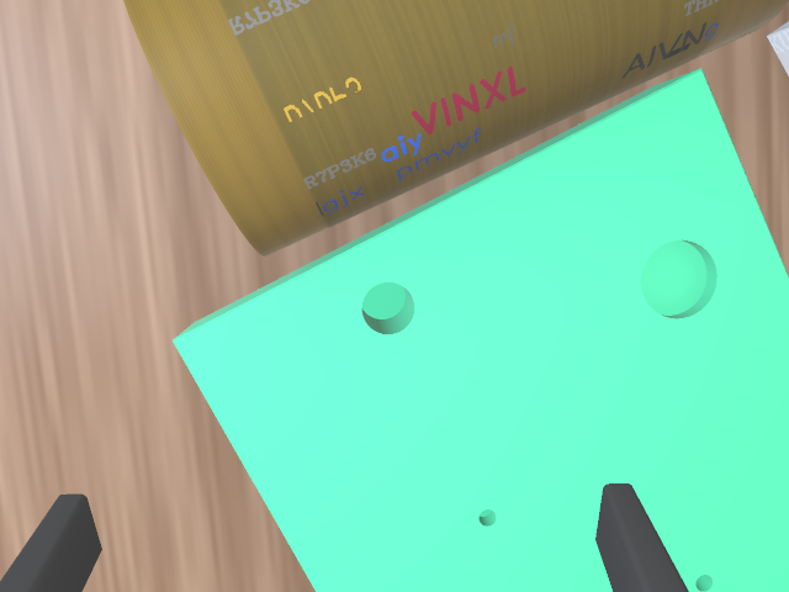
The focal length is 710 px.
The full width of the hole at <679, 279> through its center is 1.9 cm.
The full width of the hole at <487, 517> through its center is 0.4 cm.
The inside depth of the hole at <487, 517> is 0.5 cm.
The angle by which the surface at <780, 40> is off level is 90 degrees.
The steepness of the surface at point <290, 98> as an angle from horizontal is 16 degrees.
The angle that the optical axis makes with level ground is 81 degrees.
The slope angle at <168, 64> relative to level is 10 degrees.
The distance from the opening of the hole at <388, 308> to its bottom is 2.2 cm.
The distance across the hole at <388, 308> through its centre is 1.2 cm.
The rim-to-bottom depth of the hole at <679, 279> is 0.5 cm.
